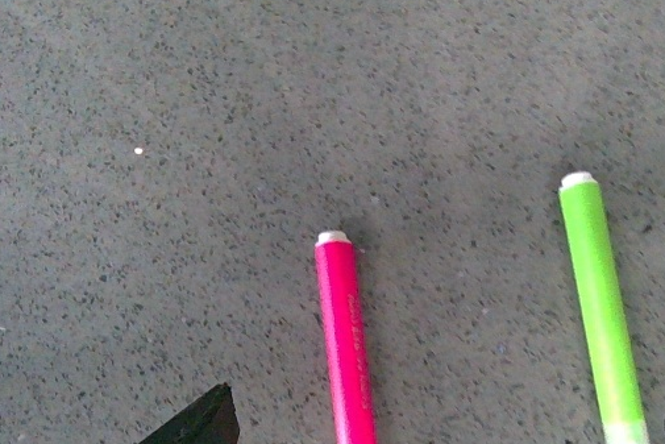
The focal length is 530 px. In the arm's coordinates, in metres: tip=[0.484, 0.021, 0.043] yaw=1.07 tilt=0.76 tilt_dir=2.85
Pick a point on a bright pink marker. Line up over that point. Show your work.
Bright pink marker: at (335, 250)
Where the gripper would land: (471, 401)
Error right in the picture ≈ -0.053 m
Error up in the picture ≈ 0.060 m
Picture right, in the arm's axes = (cos(yaw), sin(yaw)) = (cos(1.07), sin(1.07)) = (0.480, 0.877)
Picture up, in the arm's axes = (-sin(yaw), cos(yaw)) = (-0.877, 0.480)
Move = error right × picture right + error up × picture up = -0.053 × (0.480, 0.877) + 0.060 × (-0.877, 0.480) = (-0.078, -0.018) m
Target = tip + move = (0.484, 0.021) + (-0.078, -0.018) = (0.406, 0.003) m
Length of the move = √((-0.078)² + (-0.018)²) = 0.080 m
Lined up already (within 0.02 m)? 0.080 ≥ 0.02, so no
